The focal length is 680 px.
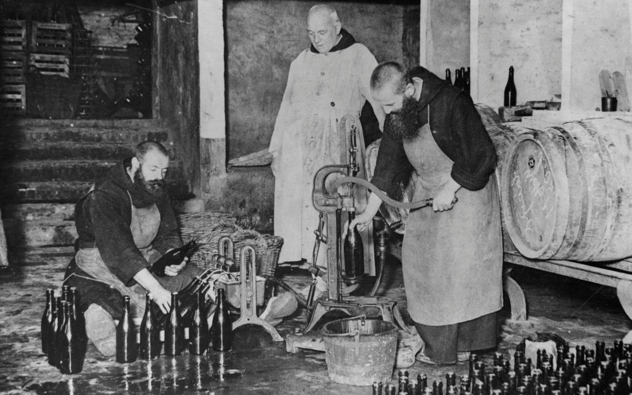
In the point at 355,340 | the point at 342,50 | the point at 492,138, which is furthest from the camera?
the point at 342,50

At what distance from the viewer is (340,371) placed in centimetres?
373

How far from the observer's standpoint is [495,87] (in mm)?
6609

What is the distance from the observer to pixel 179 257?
472 cm

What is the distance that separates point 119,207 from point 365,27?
5726mm

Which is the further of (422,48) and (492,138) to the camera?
(422,48)

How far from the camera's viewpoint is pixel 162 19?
9.55 metres

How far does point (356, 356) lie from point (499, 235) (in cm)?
117

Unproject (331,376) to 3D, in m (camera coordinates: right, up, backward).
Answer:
(0.09, -0.99, -3.80)

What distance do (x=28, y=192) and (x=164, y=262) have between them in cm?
443

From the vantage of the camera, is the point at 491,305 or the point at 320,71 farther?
the point at 320,71

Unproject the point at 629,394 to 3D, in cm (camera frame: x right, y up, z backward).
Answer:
(143, -90, -312)

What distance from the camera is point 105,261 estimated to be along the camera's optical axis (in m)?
4.32

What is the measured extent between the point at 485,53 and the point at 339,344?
3.91 meters

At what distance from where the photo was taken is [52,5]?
11.1 meters

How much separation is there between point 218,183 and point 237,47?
185 centimetres

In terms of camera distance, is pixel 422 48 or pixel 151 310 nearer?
pixel 151 310

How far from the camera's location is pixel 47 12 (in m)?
11.0

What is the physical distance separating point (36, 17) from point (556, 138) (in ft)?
31.3

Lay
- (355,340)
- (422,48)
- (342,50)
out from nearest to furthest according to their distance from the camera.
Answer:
(355,340)
(342,50)
(422,48)

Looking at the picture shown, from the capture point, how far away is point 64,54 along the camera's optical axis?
10.8 m

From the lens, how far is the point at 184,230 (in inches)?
246

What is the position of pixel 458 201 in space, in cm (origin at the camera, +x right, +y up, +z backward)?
(82, -3, -396)
